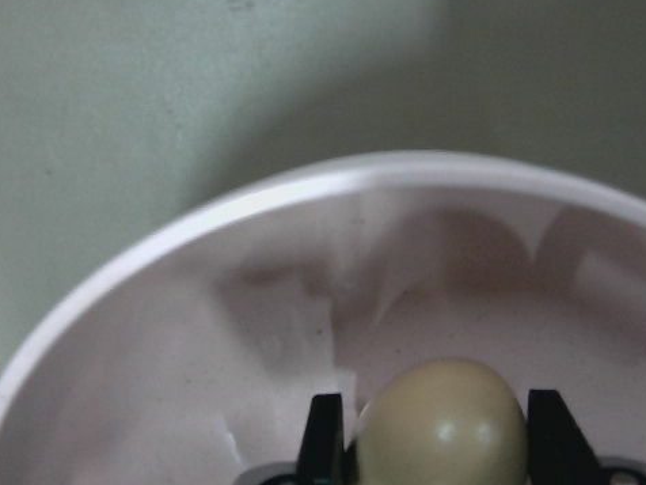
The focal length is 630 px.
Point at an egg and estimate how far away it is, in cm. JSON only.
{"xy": [440, 440], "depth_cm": 13.9}
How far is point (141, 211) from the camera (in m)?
0.159
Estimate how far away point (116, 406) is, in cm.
16.6
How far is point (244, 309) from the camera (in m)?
0.163
